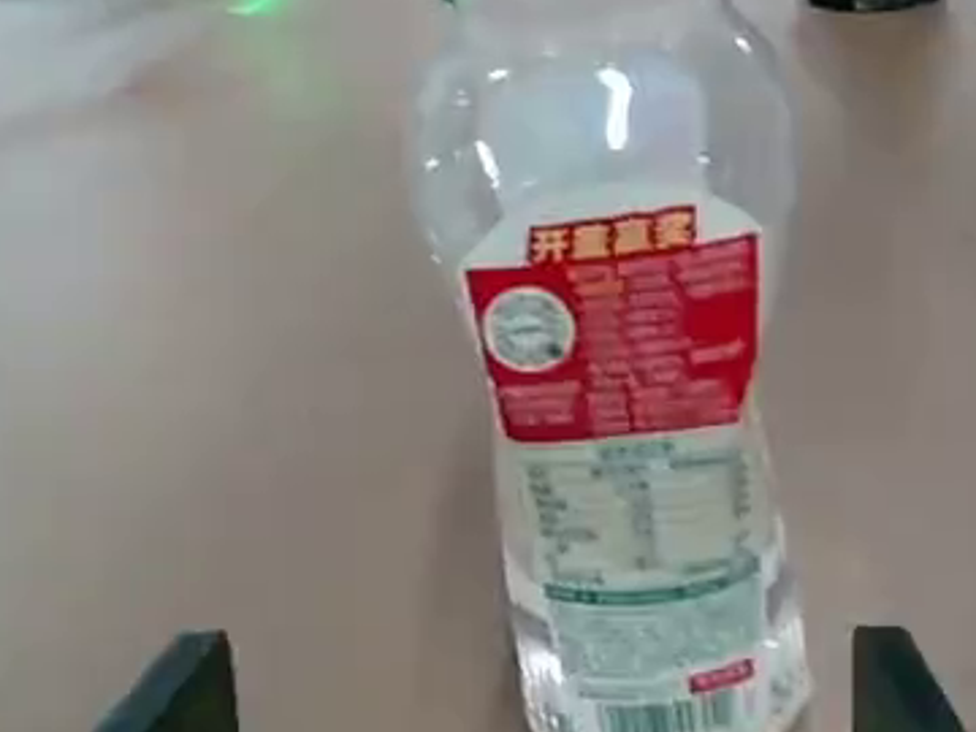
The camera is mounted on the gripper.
Straight-line distance, gripper fingertips to the drink at <611, 342>, in inches? Leave out the unit.
1.8

